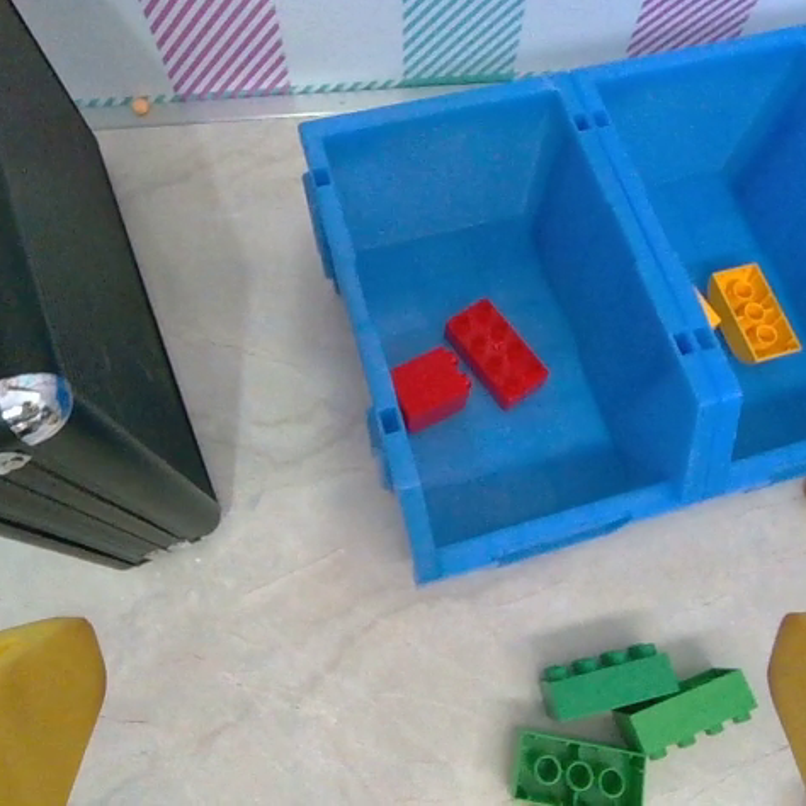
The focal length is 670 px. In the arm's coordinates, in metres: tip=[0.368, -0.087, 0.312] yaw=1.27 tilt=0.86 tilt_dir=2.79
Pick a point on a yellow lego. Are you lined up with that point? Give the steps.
Yellow lego: at (757, 330)
Going straight down, the gripper lands at: (402, 677)
Gap right in the image: about 0.218 m
Gap up in the image: about 0.196 m
Image right, in the arm's axes = (cos(yaw), sin(yaw)) = (cos(1.27), sin(1.27)) = (0.296, 0.955)
Image up, in the arm's axes = (-sin(yaw), cos(yaw)) = (-0.955, 0.296)
Move = gap right * image right + gap up * image up = 0.218 * (0.296, 0.955) + 0.196 * (-0.955, 0.296) = (-0.123, 0.266) m
Goal = tip + move = (0.368, -0.087) + (-0.123, 0.266) = (0.245, 0.179) m
Distance to move = sqrt((-0.123)^2 + 0.266^2) = 0.293 m
Lined up (within 0.02 m)? 0.293 >= 0.02, so no
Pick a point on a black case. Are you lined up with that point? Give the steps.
Black case: at (43, 432)
Going straight down, the gripper lands at: (402, 677)
Gap right in the image: about -0.108 m
Gap up in the image: about 0.064 m
Image right, in the arm's axes = (cos(yaw), sin(yaw)) = (cos(1.27), sin(1.27)) = (0.296, 0.955)
Image up, in the arm's axes = (-sin(yaw), cos(yaw)) = (-0.955, 0.296)
Move = gap right * image right + gap up * image up = -0.108 * (0.296, 0.955) + 0.064 * (-0.955, 0.296) = (-0.093, -0.084) m
Goal = tip + move = (0.368, -0.087) + (-0.093, -0.084) = (0.275, -0.171) m
Distance to move = sqrt((-0.093)^2 + (-0.084)^2) = 0.125 m
Lined up (within 0.02 m)? 0.125 >= 0.02, so no
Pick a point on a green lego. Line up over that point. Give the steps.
Green lego: at (630, 677)
Going straight down, the gripper lands at: (402, 677)
Gap right in the image: about 0.114 m
Gap up in the image: about -0.001 m
Image right, in the arm's axes = (cos(yaw), sin(yaw)) = (cos(1.27), sin(1.27)) = (0.296, 0.955)
Image up, in the arm's axes = (-sin(yaw), cos(yaw)) = (-0.955, 0.296)
Move = gap right * image right + gap up * image up = 0.114 * (0.296, 0.955) + (-0.001) * (-0.955, 0.296) = (0.035, 0.109) m
Goal = tip + move = (0.368, -0.087) + (0.035, 0.109) = (0.403, 0.022) m
Distance to move = sqrt(0.035^2 + 0.109^2) = 0.114 m
Lined up before the move (within 0.02 m)? 0.114 >= 0.02, so no
